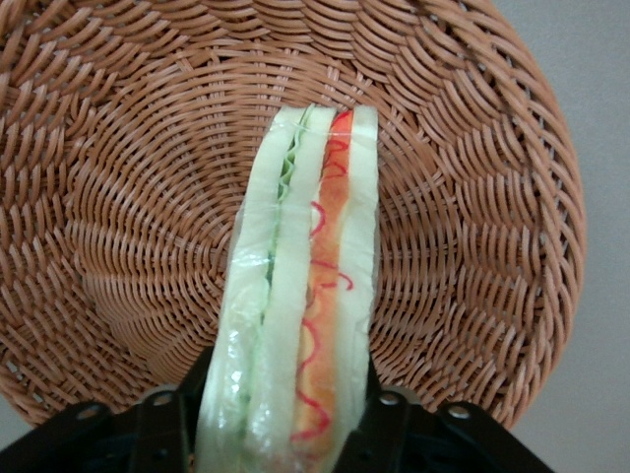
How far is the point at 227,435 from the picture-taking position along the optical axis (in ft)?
0.362

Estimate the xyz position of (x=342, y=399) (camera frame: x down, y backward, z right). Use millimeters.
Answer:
(48, -115, 7)

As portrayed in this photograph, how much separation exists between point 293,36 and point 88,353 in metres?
0.210

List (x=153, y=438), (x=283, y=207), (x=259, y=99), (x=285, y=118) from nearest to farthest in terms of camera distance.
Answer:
(x=153, y=438) → (x=283, y=207) → (x=285, y=118) → (x=259, y=99)

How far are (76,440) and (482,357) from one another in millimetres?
170

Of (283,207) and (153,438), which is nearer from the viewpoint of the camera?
(153,438)

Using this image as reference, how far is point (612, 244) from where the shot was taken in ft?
0.650

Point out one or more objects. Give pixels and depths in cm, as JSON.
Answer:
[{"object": "sandwich", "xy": [306, 286], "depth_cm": 12.5}]

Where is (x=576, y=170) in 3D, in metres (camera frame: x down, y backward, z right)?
(-0.026, -0.139, 0.095)

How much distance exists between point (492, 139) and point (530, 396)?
11.5cm

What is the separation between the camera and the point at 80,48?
0.166 metres

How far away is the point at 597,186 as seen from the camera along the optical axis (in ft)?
0.622

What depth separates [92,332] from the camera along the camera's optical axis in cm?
23.0

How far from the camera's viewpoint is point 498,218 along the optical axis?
16.9 cm

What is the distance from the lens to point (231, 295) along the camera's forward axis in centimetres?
12.5

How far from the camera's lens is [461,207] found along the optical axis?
0.184m

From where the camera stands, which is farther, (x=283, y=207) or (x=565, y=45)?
(x=565, y=45)

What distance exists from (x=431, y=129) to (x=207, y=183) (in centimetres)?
11.5
